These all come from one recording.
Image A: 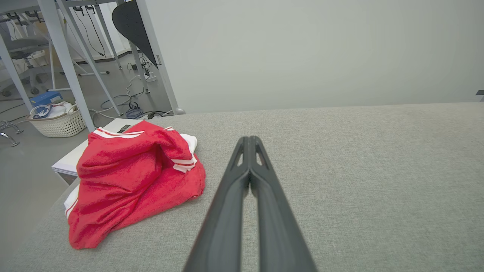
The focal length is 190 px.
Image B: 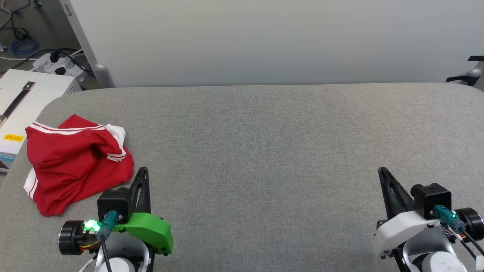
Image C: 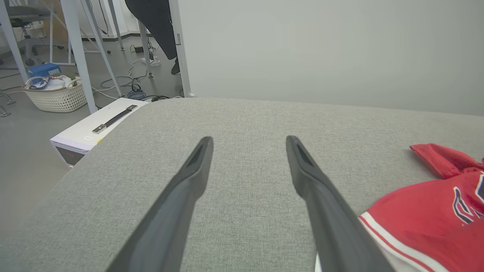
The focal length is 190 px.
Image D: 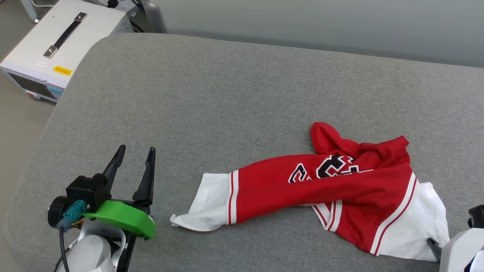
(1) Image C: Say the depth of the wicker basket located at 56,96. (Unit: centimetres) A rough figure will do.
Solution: approx. 97 cm
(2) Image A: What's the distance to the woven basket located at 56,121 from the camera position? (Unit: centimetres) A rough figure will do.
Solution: approx. 103 cm
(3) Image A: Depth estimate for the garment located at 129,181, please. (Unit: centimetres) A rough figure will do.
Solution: approx. 25 cm
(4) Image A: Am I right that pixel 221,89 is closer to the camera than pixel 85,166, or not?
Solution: no
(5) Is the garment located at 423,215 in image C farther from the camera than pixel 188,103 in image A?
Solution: no
